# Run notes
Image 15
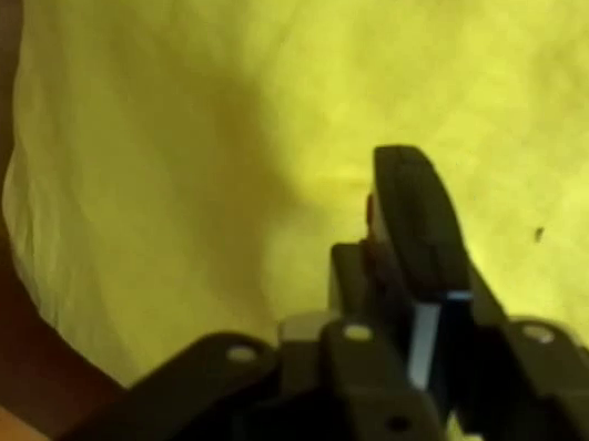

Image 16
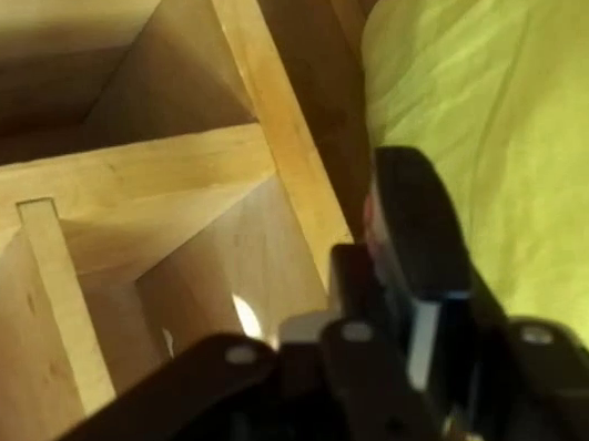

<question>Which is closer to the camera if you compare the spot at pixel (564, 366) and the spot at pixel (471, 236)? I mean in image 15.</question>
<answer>spot at pixel (564, 366)</answer>
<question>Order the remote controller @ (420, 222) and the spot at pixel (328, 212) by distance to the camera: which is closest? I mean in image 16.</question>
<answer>remote controller @ (420, 222)</answer>
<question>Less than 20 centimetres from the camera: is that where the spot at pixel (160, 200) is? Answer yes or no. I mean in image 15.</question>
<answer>no</answer>
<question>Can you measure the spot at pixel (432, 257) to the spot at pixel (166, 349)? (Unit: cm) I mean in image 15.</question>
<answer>20.0</answer>
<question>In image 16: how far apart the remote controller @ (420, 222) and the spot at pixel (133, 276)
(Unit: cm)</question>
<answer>23.1</answer>
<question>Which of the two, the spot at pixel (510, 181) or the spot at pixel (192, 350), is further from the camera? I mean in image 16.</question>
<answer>spot at pixel (510, 181)</answer>
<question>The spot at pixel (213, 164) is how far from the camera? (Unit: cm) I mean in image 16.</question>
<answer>24.7</answer>
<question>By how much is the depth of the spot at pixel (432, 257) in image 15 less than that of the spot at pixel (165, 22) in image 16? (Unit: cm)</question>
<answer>15.2</answer>
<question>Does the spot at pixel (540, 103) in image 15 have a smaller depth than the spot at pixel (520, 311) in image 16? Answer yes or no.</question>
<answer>yes</answer>
